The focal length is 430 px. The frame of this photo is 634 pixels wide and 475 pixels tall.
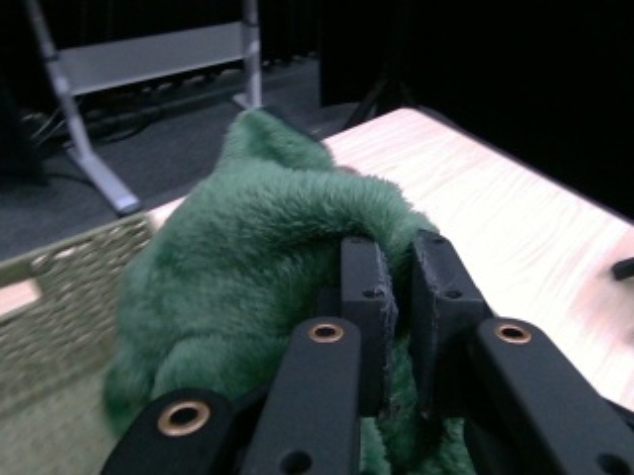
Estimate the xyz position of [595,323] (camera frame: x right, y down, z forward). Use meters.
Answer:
(0.302, 0.093, 0.439)

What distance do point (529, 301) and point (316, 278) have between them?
41.8cm

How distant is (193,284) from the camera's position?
11.9cm

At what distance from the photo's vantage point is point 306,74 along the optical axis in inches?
95.34

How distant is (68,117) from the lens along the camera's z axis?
1584 mm

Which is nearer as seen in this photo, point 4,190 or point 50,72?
point 50,72

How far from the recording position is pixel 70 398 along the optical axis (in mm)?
361

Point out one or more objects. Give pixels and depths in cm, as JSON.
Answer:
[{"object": "basket", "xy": [24, 335], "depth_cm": 35.4}]

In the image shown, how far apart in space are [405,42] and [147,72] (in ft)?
3.294

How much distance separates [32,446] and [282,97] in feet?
6.787

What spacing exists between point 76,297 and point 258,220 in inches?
12.25

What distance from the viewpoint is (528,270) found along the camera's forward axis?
19.36 inches

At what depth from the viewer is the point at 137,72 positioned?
170.8 cm

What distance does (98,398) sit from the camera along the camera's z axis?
0.362 metres

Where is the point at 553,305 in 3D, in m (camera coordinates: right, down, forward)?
(0.263, 0.076, 0.454)

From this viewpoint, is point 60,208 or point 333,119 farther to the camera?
point 333,119

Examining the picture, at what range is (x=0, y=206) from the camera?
1581mm

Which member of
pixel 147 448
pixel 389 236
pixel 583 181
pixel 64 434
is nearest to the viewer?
pixel 147 448
